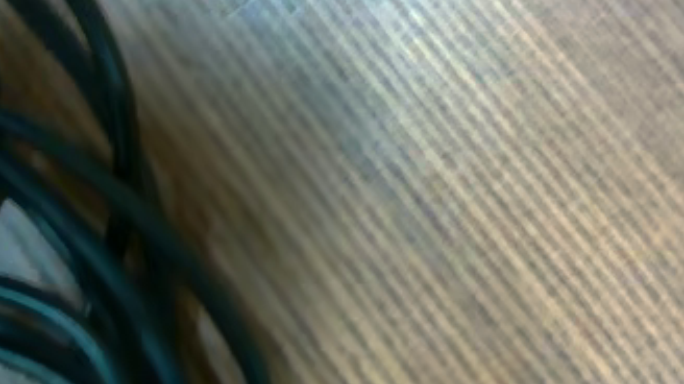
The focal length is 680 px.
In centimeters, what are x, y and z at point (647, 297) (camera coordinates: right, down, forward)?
(4.5, 1.6, 9.8)

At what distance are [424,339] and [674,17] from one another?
0.201 ft

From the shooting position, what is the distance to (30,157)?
0.104m

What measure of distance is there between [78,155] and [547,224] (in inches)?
2.75

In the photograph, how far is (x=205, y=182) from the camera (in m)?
0.104

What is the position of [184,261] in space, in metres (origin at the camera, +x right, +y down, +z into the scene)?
(-0.023, 0.010, 0.099)

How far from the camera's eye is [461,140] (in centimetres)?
10.3

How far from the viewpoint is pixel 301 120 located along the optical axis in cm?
10.5

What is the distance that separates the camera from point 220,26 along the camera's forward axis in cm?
10.8

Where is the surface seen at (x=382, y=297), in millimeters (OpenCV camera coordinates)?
(6, 16, 100)

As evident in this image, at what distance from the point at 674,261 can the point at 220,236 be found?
0.068m

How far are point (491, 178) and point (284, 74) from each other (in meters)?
0.035

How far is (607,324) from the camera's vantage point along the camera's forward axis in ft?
0.321

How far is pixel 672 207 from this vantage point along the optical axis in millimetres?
100

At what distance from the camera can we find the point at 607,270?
0.099 metres

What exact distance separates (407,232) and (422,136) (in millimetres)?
15

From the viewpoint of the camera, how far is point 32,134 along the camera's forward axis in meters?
0.099

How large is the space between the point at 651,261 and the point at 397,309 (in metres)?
0.038
